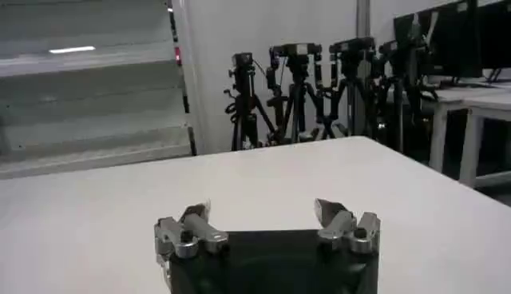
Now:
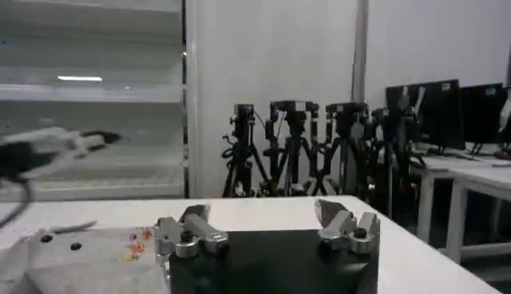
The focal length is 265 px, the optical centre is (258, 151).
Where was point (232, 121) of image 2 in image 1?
[232, 73]
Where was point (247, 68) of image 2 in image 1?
[240, 14]
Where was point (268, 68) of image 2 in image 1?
[264, 11]
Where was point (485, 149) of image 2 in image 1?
[504, 75]
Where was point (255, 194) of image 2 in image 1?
[263, 145]
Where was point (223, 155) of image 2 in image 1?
[227, 110]
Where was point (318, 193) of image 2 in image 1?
[327, 138]
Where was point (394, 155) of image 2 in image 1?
[405, 91]
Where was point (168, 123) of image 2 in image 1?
[166, 84]
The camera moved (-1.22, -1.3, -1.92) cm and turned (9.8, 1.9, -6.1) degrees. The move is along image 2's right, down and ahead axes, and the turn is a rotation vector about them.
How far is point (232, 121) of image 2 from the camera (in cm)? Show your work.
In image 1: (232, 73)
Lens distortion: small
With the camera's turn undone = (232, 73) rotated by (-9.8, -1.9, 6.1) degrees = (230, 117)
Shift in y = 117 − 121 = -4 px, too small to triangulate
Estimated depth ≈ 125.7 cm
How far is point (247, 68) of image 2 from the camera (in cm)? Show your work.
In image 1: (240, 14)
Lens distortion: small
With the camera's turn undone = (240, 14) rotated by (-9.8, -1.9, 6.1) degrees = (244, 66)
Shift in x = 244 − 247 = -3 px, too small to triangulate
Estimated depth ≈ 165.2 cm
